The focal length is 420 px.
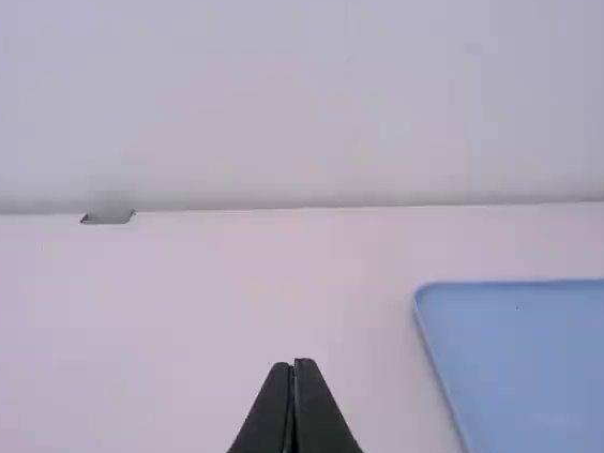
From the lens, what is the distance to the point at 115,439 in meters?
0.289

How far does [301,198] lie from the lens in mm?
599

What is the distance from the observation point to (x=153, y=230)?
0.534 meters

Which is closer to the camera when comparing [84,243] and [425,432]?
[425,432]

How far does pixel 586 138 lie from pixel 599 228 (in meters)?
0.125

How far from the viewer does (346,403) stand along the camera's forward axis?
31.5 centimetres

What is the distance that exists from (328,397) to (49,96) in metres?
0.583

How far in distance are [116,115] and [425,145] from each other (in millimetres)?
407

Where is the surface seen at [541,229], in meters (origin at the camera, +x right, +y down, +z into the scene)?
(0.303, 0.004, 0.534)

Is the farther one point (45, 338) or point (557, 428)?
point (45, 338)

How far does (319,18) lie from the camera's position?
484 mm

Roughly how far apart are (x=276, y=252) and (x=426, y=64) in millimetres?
292

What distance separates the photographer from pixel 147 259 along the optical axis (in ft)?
1.571

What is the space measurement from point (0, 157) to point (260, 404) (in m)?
0.643

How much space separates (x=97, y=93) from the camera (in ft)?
1.702

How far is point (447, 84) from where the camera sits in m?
0.527

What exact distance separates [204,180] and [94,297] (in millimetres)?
224

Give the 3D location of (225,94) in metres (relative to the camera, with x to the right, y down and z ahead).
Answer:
(-0.096, -0.165, 0.524)

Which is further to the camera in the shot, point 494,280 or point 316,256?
point 316,256

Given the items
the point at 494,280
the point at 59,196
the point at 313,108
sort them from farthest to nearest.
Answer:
1. the point at 59,196
2. the point at 313,108
3. the point at 494,280

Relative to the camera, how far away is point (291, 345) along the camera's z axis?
1.201 feet

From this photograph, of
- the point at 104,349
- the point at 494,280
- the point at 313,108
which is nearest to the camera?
the point at 104,349

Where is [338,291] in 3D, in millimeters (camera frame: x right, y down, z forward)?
(37, 66, 429)
